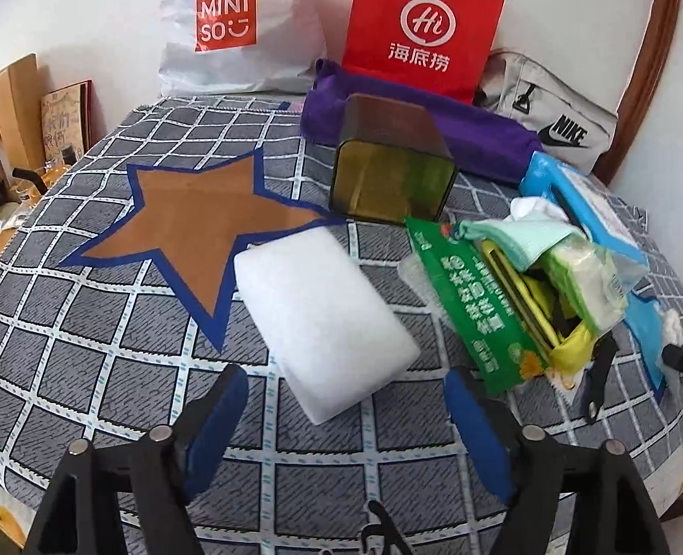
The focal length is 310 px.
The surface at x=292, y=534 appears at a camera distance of 3.5 inches.
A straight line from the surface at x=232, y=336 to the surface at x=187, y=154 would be 7.8 inches long.
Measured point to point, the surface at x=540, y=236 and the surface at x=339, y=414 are 5.7 inches apart.
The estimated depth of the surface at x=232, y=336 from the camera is 5.7 inches.
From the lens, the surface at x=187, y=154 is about 9.8 inches away.
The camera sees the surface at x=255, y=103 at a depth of 13.7 inches.
